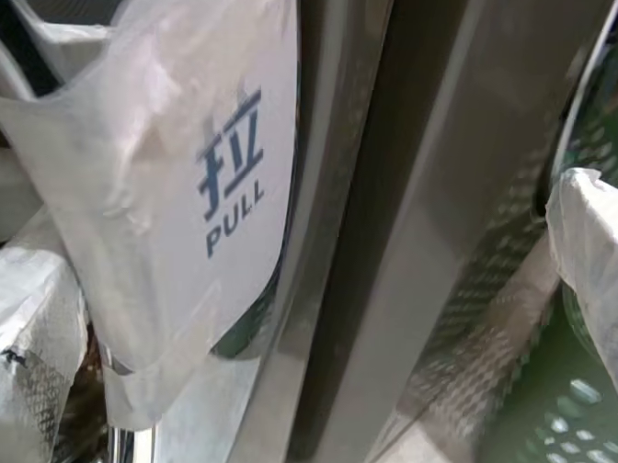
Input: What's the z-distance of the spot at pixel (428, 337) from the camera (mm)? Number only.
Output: 458
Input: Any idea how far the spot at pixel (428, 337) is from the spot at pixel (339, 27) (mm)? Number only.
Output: 309
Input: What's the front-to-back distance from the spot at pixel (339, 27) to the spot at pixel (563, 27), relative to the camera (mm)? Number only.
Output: 58
